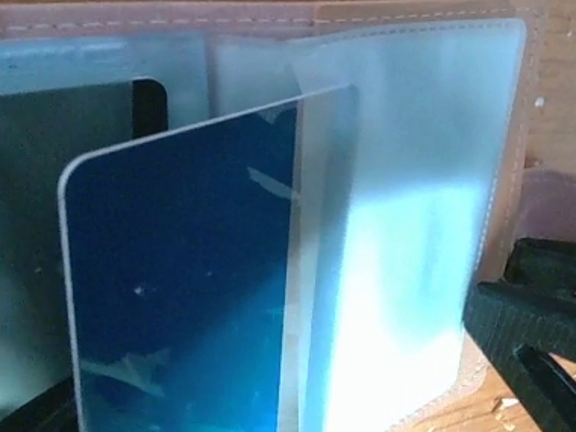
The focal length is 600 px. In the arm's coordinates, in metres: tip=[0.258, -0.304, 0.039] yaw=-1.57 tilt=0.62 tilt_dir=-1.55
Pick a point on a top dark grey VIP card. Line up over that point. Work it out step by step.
Top dark grey VIP card: at (179, 219)
Spot straight below the gripper: (311, 332)
Error right in the image ≈ -0.022 m
Error up in the image ≈ 0.033 m
Image right, in the arm's axes = (cos(yaw), sin(yaw)) = (cos(-1.57), sin(-1.57)) = (0.001, -1.000)
Image up, in the arm's axes = (-sin(yaw), cos(yaw)) = (1.000, 0.001)
Move = error right × image right + error up × image up = -0.022 × (0.001, -1.000) + 0.033 × (1.000, 0.001) = (0.033, 0.022) m
Goal = tip + move = (0.258, -0.304) + (0.033, 0.022) = (0.291, -0.282) m
Length of the move = √(0.033² + 0.022²) = 0.040 m
Lined up to begin with (within 0.02 m)? 0.040 ≥ 0.02, so no
